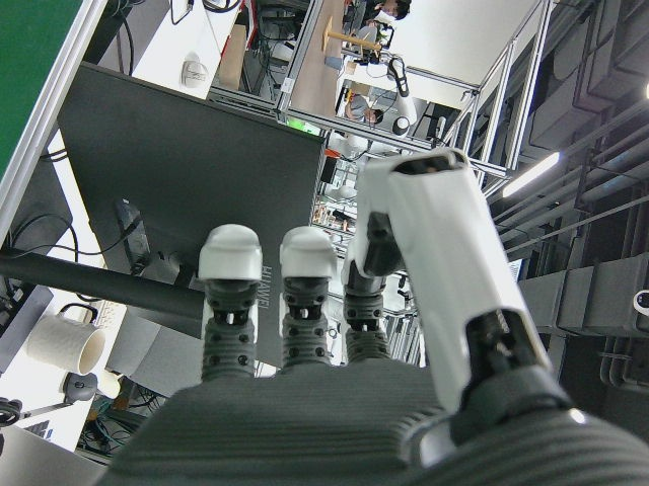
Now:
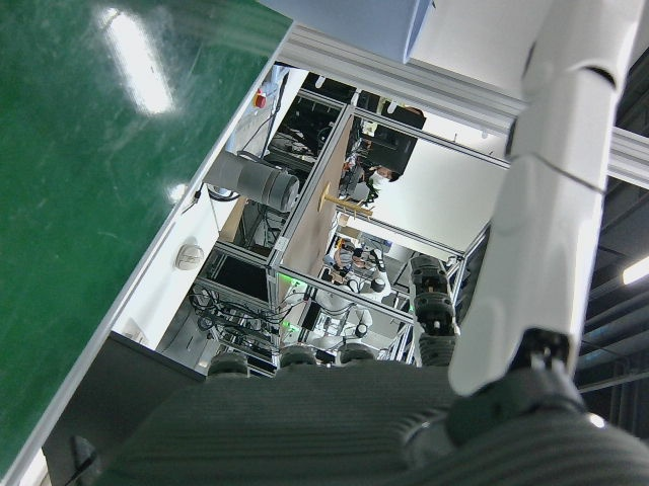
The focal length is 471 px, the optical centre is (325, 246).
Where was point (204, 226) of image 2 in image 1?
[203, 42]
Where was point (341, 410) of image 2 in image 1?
on the gripper
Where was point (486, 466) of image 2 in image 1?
on the gripper
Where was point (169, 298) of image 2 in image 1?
hidden
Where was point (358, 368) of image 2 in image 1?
on the gripper
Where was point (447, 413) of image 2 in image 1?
on the gripper
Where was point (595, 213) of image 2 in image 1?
moved
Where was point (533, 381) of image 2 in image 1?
on the gripper
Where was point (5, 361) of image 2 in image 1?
out of view
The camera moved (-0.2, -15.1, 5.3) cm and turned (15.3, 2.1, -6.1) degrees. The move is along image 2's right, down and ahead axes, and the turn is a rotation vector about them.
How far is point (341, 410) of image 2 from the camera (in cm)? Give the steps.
Same point in image 1: it moves with the camera, so can't triangulate
Depth ≈ 10.1 cm
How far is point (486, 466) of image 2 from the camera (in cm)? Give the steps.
Same point in image 1: it moves with the camera, so can't triangulate
Depth ≈ 7.8 cm
